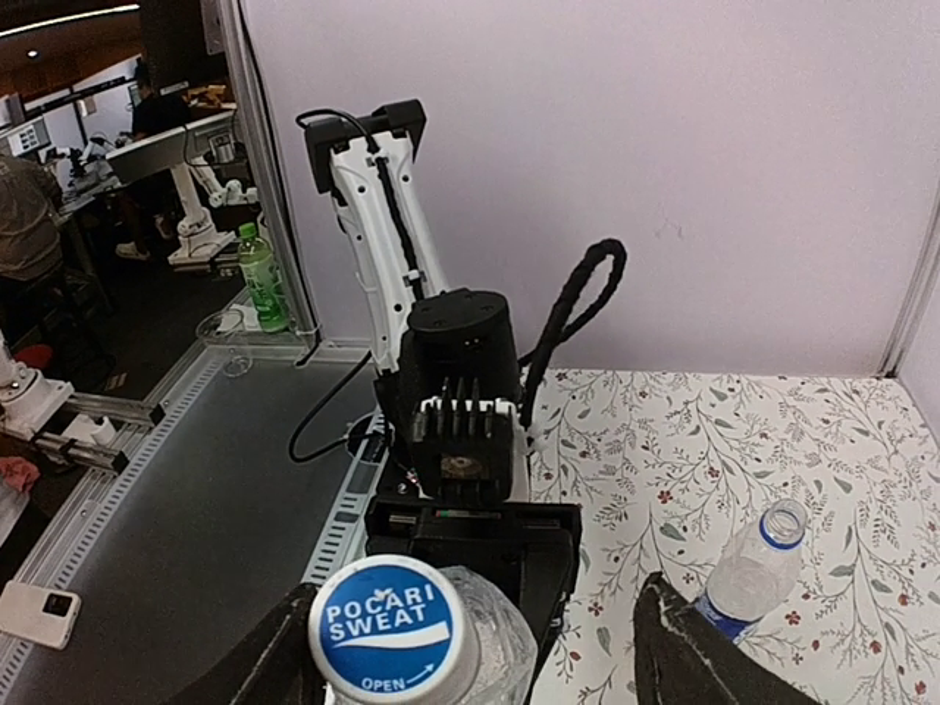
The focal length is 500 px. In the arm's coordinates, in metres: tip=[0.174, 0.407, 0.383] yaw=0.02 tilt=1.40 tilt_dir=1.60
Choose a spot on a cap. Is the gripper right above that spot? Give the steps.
Cap: at (389, 630)
Going straight down, the gripper lands: below the picture
Error right in the picture ≈ -0.015 m
Error up in the picture ≈ -0.011 m (measured in the arm's xy plane; from this camera angle, the point appears above the landing spot)
Picture right, in the arm's axes = (cos(yaw), sin(yaw)) = (cos(0.02), sin(0.02)) = (1.000, 0.020)
Picture up, in the arm's axes = (-sin(yaw), cos(yaw)) = (-0.020, 1.000)
Move = error right * picture right + error up * picture up = -0.015 * (1.000, 0.020) + (-0.011) * (-0.020, 1.000) = (-0.015, -0.011) m
New position = tip + move = (0.174, 0.407) + (-0.015, -0.011) = (0.159, 0.396) m
Length of the move = sqrt((-0.015)^2 + (-0.011)^2) = 0.019 m
Lined up (within 0.02 m)? 0.019 < 0.02, so yes
